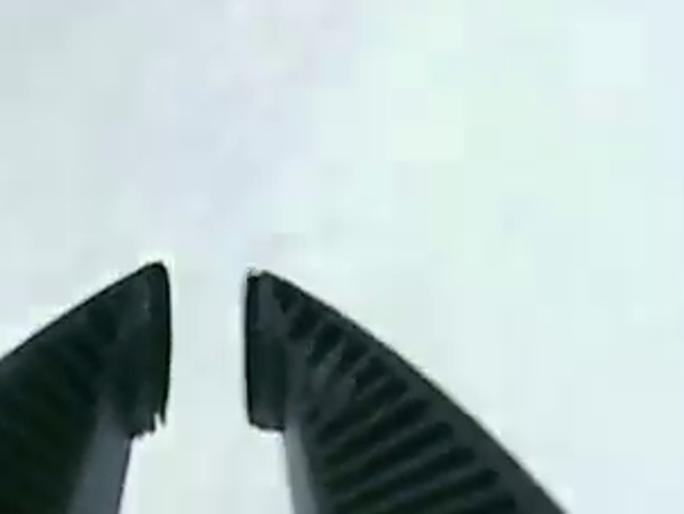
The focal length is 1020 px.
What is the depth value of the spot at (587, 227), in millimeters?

299 mm

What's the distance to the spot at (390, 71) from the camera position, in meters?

0.26 m

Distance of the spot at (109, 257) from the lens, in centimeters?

22 cm

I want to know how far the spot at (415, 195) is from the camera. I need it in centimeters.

26 cm

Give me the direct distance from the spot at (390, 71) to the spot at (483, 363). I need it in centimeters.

8 cm

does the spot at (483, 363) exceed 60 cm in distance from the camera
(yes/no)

No

